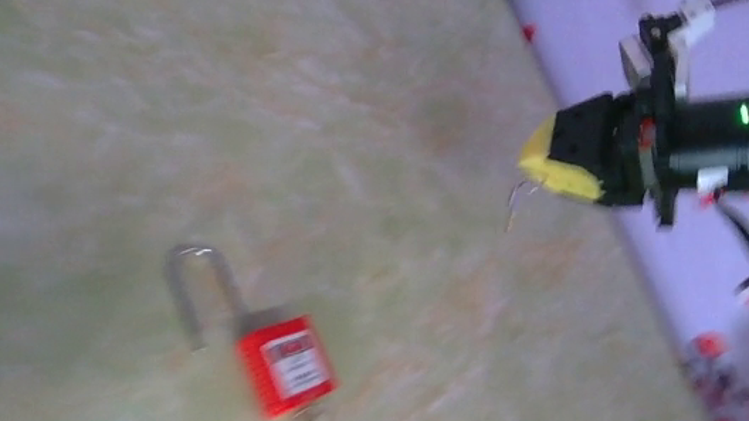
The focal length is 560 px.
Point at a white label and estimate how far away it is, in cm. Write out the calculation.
Location: (292, 356)
Edges: (285, 337), (307, 391)
Size in pixels = sqrt((307 - 285)^2 + (391 - 337)^2) = 58 px
Physical size ≈ 3.1 cm
Distance from the camera = focal length * physical size / size in pixels = 560 * 3.1 / 58 = 29.9 cm
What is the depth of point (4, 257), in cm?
25.1
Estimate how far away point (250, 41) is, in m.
0.41
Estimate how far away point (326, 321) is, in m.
0.35
